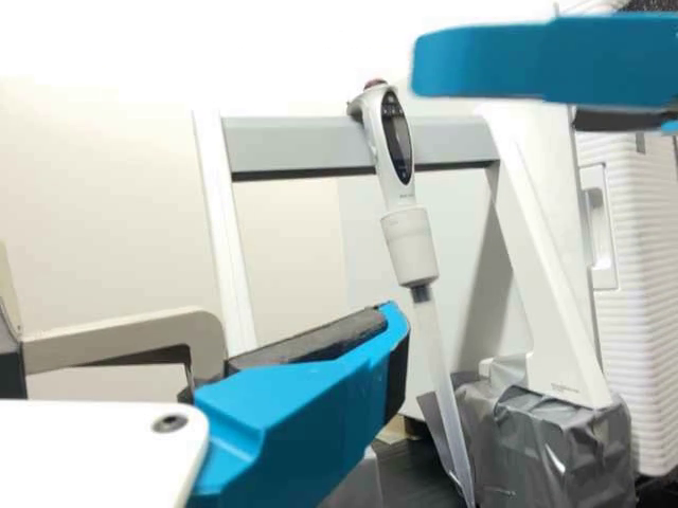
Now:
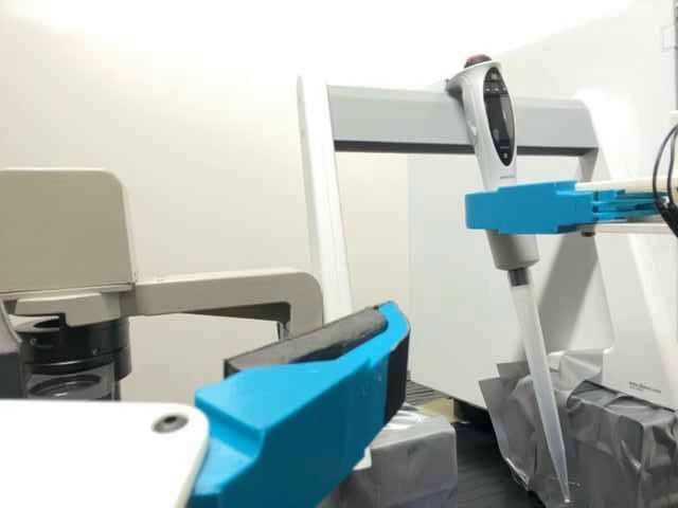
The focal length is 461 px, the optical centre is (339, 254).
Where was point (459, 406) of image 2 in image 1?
[408, 423]
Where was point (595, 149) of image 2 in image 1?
[498, 161]
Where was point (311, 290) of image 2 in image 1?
[213, 329]
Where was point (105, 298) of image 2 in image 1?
out of view
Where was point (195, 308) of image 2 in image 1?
[84, 361]
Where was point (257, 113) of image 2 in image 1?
[189, 144]
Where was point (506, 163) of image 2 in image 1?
[405, 182]
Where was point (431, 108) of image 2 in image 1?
[333, 132]
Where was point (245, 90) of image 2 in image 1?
[174, 121]
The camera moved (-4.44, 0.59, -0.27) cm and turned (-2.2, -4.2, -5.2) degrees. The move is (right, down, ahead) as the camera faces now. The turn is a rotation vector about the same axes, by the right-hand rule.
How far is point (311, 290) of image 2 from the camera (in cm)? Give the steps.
Match in image 1: (213, 329)
Lens distortion: small
With the camera's turn undone = (213, 329) rotated by (2.2, 4.2, 5.2) degrees = (244, 300)
Shift in x = 244 - 311 = -67 px
Pixels from centre = 244 - 339 = -95 px
Depth = (focal length * move right - pixels from centre * move ahead) / shift = (461 * (-4.44) - (-95) * (-0.27)) / (-67) = (-2046.84 - 25.65) / (-67) = -2072.49 / (-67) = 30.9 cm
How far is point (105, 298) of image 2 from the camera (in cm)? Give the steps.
Match in image 1: out of view, so can't triangulate
Estimated depth ≈ 26.2 cm
